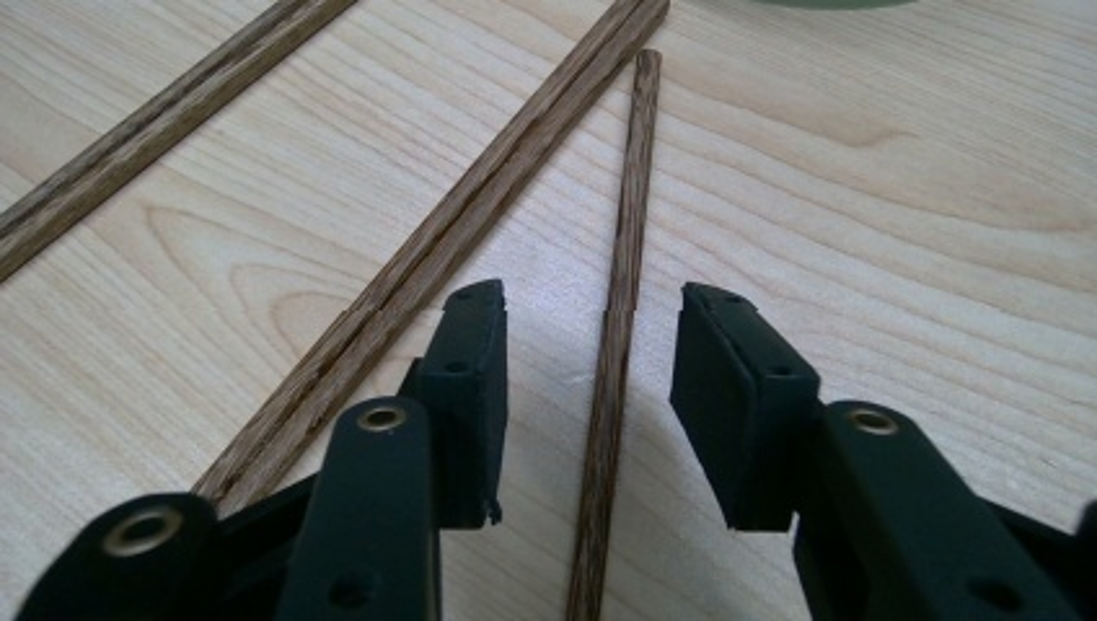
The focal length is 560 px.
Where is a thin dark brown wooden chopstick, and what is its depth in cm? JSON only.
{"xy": [241, 477], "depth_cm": 11.4}
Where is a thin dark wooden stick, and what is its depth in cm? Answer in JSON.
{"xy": [606, 410], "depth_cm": 11.9}
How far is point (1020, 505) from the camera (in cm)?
11.1
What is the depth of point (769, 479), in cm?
7.4
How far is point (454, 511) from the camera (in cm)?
7.6
